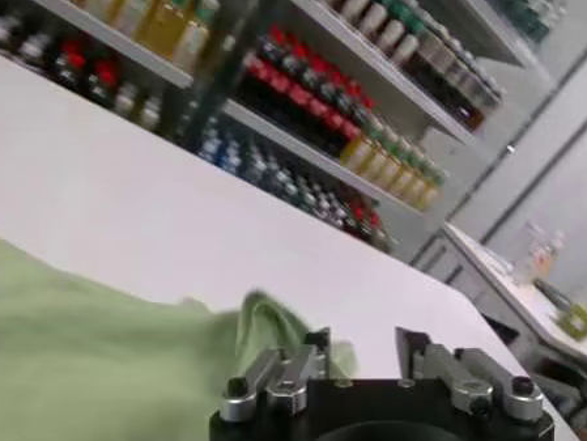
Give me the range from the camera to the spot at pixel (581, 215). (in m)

Roughly 2.771 m.

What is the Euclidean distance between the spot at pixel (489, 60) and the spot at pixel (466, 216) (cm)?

Looks like 110.1 cm.

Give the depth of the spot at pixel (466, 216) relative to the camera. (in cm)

Close to 256.7 cm.

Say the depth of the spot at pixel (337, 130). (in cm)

The camera is 140.7 cm from the spot at pixel (337, 130).

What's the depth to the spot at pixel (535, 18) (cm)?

It's about 143.8 cm away.

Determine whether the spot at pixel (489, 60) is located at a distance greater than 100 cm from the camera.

yes

